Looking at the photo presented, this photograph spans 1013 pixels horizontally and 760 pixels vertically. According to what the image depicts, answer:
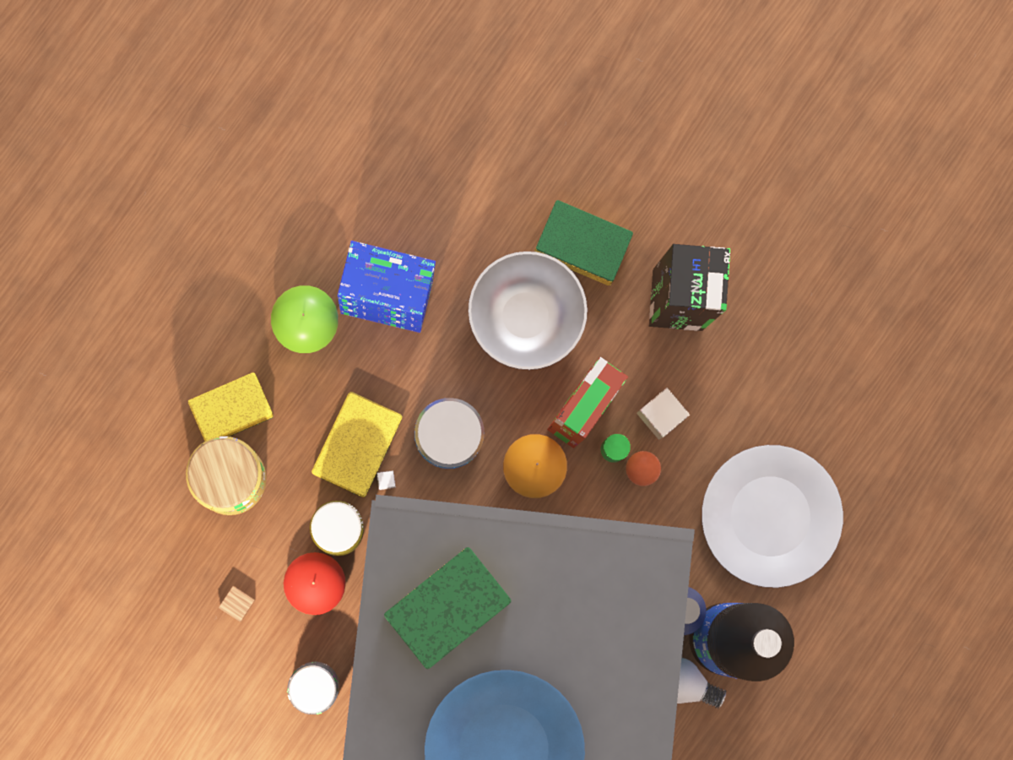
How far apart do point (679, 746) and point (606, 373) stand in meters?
0.48

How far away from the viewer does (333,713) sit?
2.68m

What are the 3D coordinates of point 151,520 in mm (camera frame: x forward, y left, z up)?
(2692, 433, -172)

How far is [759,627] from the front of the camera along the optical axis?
2.44 metres

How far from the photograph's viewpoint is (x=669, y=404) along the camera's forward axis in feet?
8.85

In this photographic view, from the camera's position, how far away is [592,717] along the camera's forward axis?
85.67 inches

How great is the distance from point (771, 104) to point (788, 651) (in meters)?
0.72

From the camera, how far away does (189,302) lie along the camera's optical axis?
272.2 centimetres

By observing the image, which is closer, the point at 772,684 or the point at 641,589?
the point at 641,589

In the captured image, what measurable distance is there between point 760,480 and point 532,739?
0.68 metres

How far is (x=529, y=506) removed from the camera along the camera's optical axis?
2.72 meters

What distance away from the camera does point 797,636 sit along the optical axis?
2.72 metres

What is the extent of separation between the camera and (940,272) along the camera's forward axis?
2775mm

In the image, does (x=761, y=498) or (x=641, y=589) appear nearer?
(x=641, y=589)

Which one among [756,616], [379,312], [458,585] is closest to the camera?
[458,585]

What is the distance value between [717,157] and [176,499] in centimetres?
79.8

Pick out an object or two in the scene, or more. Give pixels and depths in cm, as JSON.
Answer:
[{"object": "cylinder", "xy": [615, 447], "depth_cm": 268.7}, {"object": "bottle", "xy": [743, 641], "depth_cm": 244.0}]

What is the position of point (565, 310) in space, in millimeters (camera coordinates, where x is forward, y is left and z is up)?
(2732, -73, 86)
